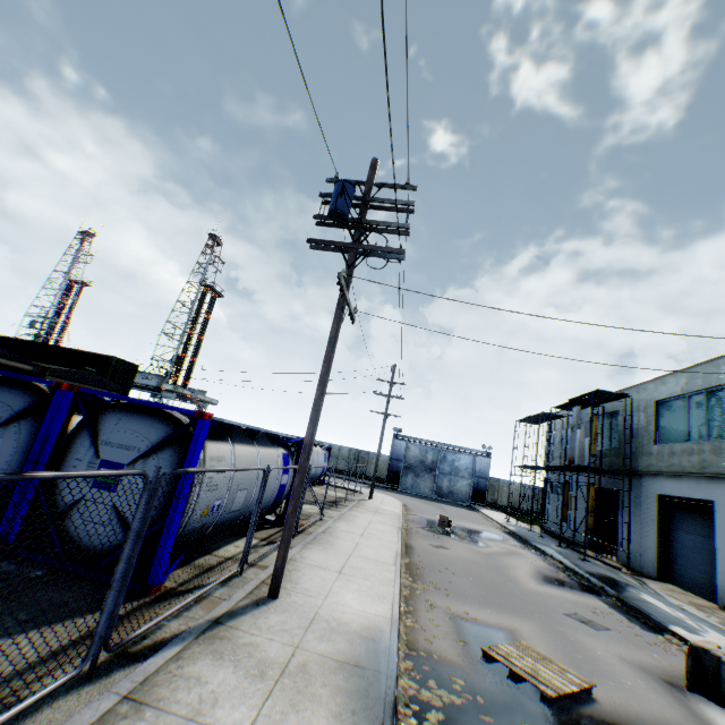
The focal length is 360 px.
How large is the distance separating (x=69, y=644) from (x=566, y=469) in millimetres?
26700

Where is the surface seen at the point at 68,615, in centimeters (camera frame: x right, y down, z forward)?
(-396, 341, 488)

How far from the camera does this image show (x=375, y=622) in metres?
6.60

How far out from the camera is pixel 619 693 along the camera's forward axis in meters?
6.30

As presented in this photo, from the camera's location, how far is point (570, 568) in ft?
52.6

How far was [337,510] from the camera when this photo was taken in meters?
17.9

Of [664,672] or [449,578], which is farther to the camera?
[449,578]

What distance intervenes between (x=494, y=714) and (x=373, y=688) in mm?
1840

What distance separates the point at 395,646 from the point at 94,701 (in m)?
4.14

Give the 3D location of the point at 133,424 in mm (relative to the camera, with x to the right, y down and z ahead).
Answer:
(-4323, 1164, 6832)

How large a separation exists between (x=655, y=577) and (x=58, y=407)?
2449cm

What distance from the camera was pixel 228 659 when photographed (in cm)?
466

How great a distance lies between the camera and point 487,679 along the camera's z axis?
5887mm

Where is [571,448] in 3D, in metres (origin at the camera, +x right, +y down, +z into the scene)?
(12.94, 5.29, 22.44)

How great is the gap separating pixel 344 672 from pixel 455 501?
1571 inches

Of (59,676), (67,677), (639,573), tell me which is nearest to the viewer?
(67,677)

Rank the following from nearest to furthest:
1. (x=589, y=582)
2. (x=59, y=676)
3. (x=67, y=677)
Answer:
(x=67, y=677) → (x=59, y=676) → (x=589, y=582)

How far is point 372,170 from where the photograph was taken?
354 inches

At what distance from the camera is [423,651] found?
20.6 ft

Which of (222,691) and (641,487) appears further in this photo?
(641,487)

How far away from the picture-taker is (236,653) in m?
4.84

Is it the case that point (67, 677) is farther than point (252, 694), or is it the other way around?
point (252, 694)

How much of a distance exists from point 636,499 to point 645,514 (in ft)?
3.49
